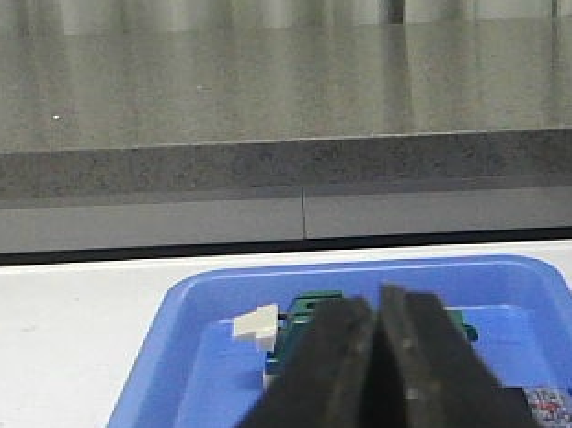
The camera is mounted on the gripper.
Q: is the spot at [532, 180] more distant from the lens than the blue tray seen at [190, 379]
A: yes
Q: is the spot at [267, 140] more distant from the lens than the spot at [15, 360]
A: yes
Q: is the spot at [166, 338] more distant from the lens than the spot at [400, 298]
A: yes
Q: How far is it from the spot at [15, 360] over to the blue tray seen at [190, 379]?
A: Around 126 mm, point to point.
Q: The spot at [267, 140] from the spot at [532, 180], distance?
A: ~215 mm
